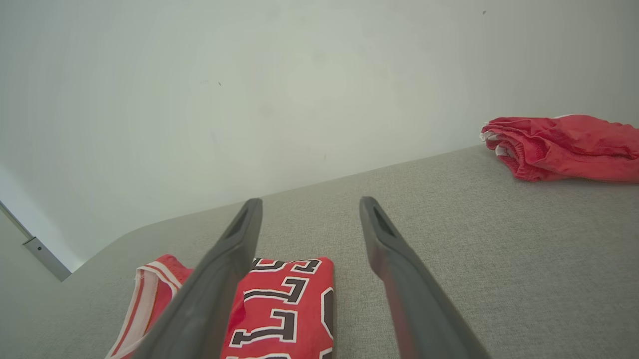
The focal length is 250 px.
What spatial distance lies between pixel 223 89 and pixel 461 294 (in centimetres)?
62.8

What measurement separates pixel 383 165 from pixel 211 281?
59.4 cm

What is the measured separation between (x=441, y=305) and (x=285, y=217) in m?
0.323

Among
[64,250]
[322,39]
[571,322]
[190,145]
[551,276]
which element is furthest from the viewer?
[64,250]

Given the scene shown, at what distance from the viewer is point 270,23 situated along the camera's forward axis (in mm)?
521

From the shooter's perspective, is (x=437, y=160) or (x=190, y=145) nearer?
(x=437, y=160)

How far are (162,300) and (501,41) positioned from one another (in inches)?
28.14

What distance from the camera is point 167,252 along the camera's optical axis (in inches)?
14.63

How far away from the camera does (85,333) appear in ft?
0.876

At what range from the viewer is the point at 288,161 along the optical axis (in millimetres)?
652

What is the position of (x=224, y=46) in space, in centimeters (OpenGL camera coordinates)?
(-21.4, 34.4, -55.1)

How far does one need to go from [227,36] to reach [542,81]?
68.2 centimetres

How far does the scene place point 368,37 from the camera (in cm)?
50.8

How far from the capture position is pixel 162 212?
2.542ft

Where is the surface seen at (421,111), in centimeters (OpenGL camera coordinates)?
(23.2, 19.7, -55.7)

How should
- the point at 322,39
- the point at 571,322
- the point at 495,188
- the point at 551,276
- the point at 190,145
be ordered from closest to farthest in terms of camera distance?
the point at 571,322
the point at 551,276
the point at 495,188
the point at 322,39
the point at 190,145

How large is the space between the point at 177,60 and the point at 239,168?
28.9cm

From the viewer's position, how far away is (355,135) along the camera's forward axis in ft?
1.966

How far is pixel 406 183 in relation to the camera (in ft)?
1.196

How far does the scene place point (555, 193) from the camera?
0.250 m

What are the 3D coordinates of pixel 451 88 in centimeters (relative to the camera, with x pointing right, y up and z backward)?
(28.5, 23.9, -52.9)

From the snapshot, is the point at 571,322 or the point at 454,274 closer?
the point at 571,322

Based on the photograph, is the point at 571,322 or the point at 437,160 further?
the point at 437,160
